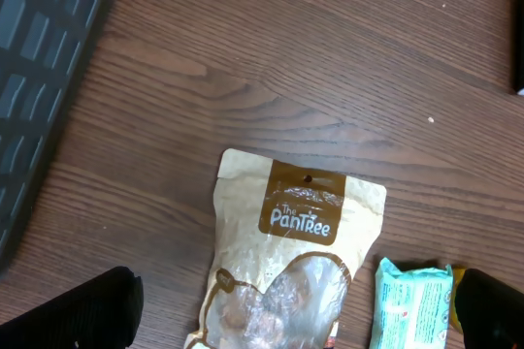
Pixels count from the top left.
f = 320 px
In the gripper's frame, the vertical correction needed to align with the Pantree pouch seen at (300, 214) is 7.7 centimetres down.
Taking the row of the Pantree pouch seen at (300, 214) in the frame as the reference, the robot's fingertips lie below it.
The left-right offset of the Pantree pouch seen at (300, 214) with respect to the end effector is 1.0 centimetres right.
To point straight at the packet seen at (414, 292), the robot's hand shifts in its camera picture down.
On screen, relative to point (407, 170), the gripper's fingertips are lower.
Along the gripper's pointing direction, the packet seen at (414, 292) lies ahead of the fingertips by 14.2 centimetres.
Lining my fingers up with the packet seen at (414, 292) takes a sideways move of 11.6 centimetres right.
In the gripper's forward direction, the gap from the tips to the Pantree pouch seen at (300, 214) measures 15.7 centimetres.
